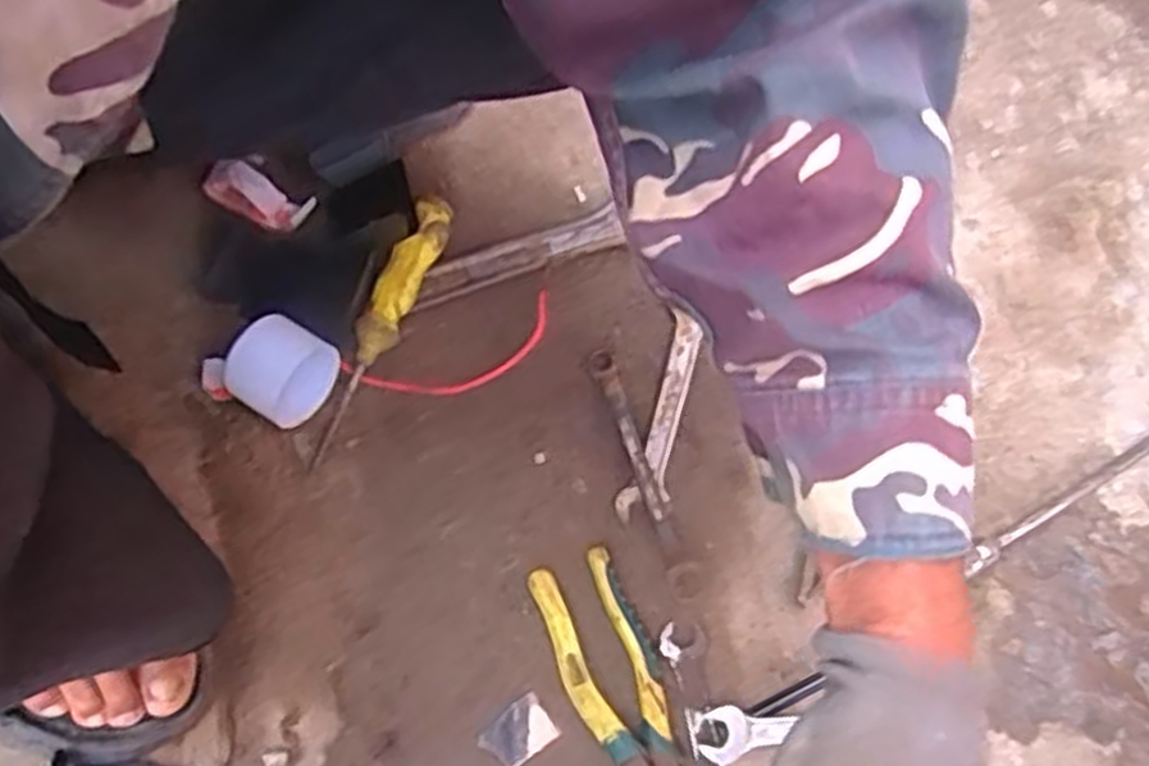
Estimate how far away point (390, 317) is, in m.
0.62
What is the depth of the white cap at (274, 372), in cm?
61.3
